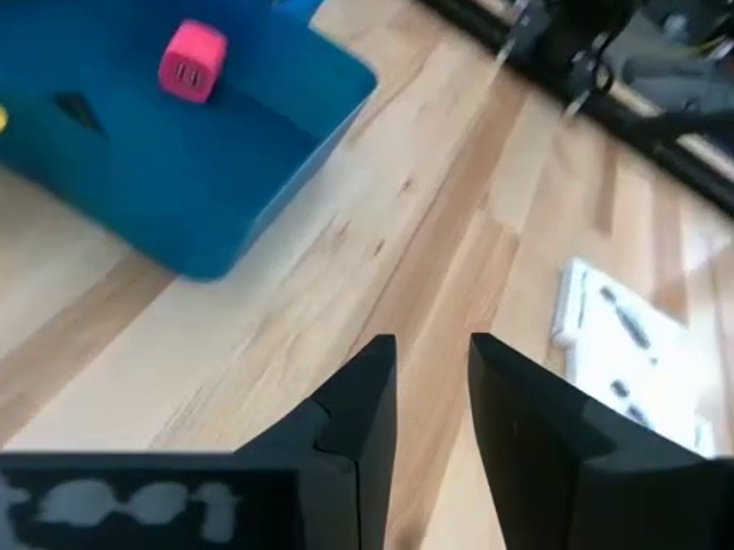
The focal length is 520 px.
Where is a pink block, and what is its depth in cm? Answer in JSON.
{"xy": [192, 59], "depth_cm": 32.8}
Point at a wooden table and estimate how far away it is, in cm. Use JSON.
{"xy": [339, 278], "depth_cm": 32.1}
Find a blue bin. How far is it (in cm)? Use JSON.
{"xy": [195, 165], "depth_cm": 32.3}
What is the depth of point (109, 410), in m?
0.221
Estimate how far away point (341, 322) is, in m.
0.302
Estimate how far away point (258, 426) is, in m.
0.245
